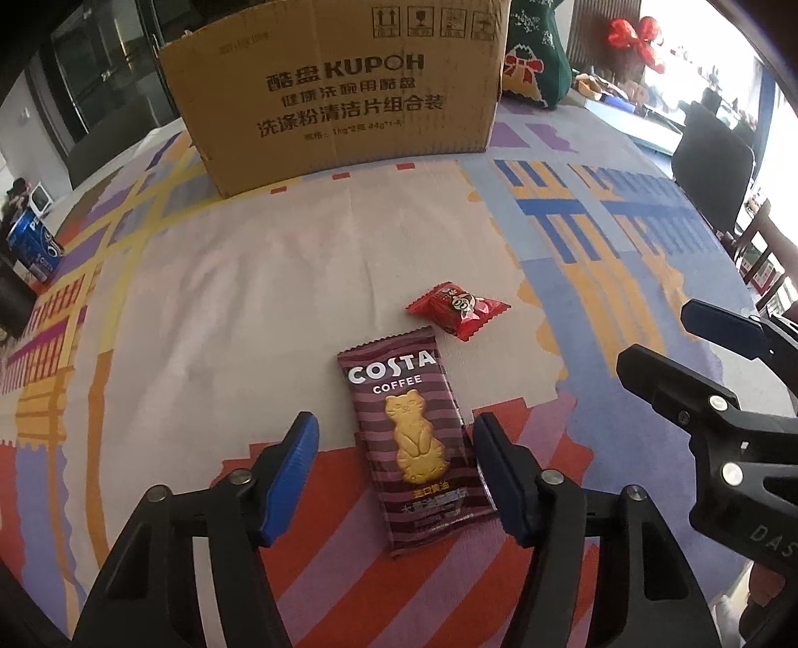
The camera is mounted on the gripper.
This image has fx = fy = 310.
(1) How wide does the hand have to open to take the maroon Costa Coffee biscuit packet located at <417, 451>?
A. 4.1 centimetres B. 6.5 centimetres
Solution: A
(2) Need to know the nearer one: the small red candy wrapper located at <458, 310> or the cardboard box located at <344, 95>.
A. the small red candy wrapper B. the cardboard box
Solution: A
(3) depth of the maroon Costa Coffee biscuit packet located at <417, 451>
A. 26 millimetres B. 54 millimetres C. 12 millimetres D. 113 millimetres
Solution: D
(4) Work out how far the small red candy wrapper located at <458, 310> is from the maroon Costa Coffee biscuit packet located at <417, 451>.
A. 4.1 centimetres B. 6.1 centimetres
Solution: B
